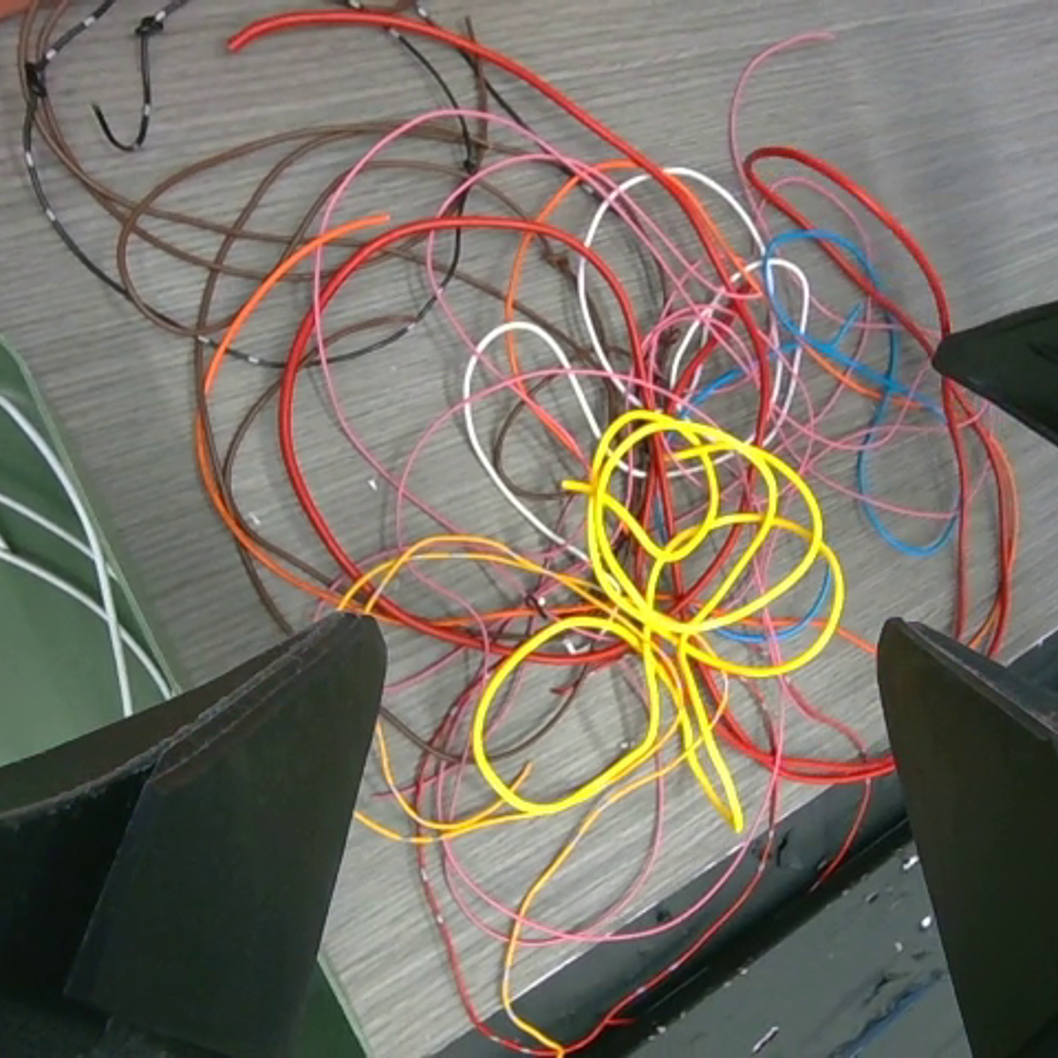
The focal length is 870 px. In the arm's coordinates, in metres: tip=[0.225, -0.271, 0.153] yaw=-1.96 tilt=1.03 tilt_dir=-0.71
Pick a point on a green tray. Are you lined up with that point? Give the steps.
Green tray: at (25, 655)
Going straight down, the gripper lands at: (429, 621)
Gap right in the picture ≈ -0.102 m
Gap up in the picture ≈ -0.007 m
Picture right, in the arm's axes = (cos(yaw), sin(yaw)) = (cos(-1.96), sin(-1.96)) = (-0.379, -0.925)
Picture up, in the arm's axes = (-sin(yaw), cos(yaw)) = (0.925, -0.379)
Move = gap right × picture right + gap up × picture up = -0.102 × (-0.379, -0.925) + (-0.007) × (0.925, -0.379) = (0.032, 0.097) m
Target = tip + move = (0.225, -0.271) + (0.032, 0.097) = (0.257, -0.174) m
Length of the move = √(0.032² + 0.097²) = 0.102 m
Lined up (within 0.02 m)? 0.102 ≥ 0.02, so no
